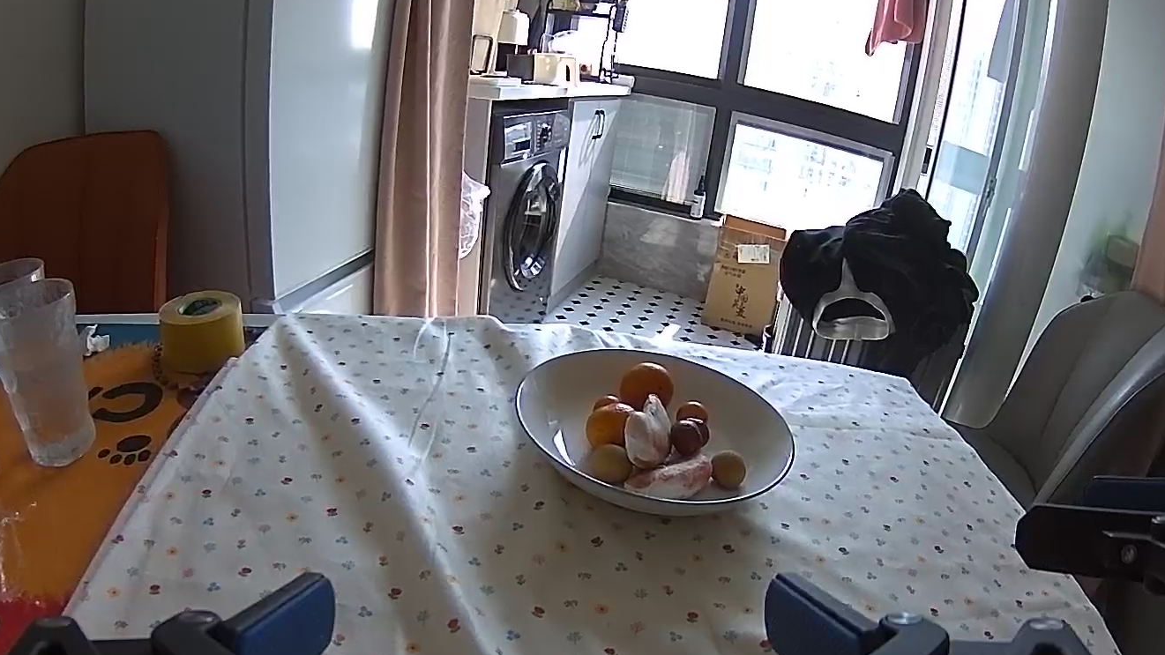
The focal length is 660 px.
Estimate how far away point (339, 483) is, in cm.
42.2
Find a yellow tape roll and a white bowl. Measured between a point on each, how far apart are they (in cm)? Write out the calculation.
Yellow tape roll: pixel (199, 325), depth ≈ 51.0 cm
White bowl: pixel (557, 393), depth ≈ 51.3 cm
Offset in the image plane ≈ 31.8 cm
Depth offset = 51.3 - 51.0 = 0.3 cm
Distance = sqrt(offset in the image plane^2 + depth offset^2) = sqrt(31.8^2 + 0.3^2) = 31.8 cm
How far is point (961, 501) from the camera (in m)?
0.49
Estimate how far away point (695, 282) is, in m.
2.96
